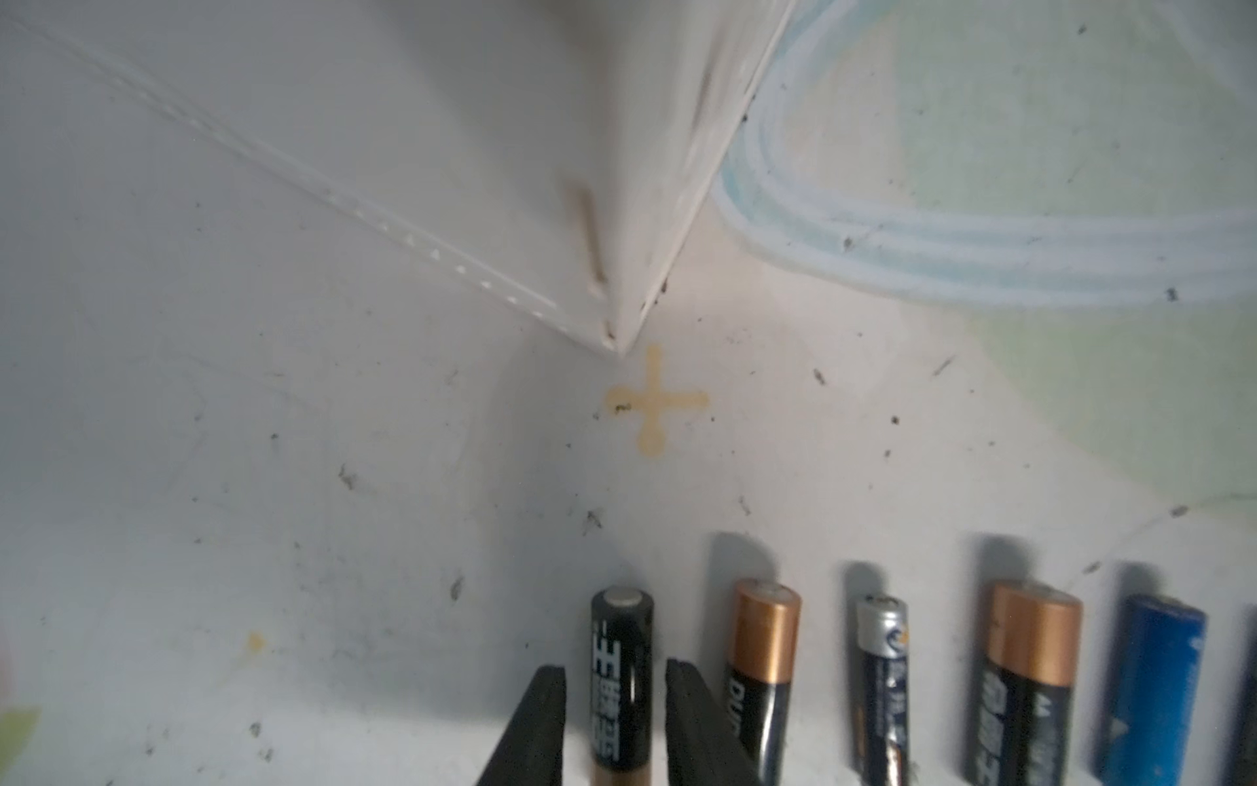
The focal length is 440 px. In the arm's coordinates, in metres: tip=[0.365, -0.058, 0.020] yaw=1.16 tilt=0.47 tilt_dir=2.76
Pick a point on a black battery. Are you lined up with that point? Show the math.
Black battery: pixel (620, 646)
Where the gripper would land: (618, 660)
Error right in the image ≈ 0.000 m
Error up in the image ≈ 0.004 m
Image right, in the arm's axes = (cos(yaw), sin(yaw)) = (cos(1.16), sin(1.16)) = (0.399, 0.917)
Image up, in the arm's axes = (-sin(yaw), cos(yaw)) = (-0.917, 0.399)
Move = error right * image right + error up * image up = 0.000 * (0.399, 0.917) + 0.004 * (-0.917, 0.399) = (-0.004, 0.002) m
Goal = tip + move = (0.365, -0.058) + (-0.004, 0.002) = (0.361, -0.056) m
Length of the move = sqrt((-0.004)^2 + 0.002^2) = 0.004 m
Lined up (within 0.02 m)? 0.004 < 0.02, so yes
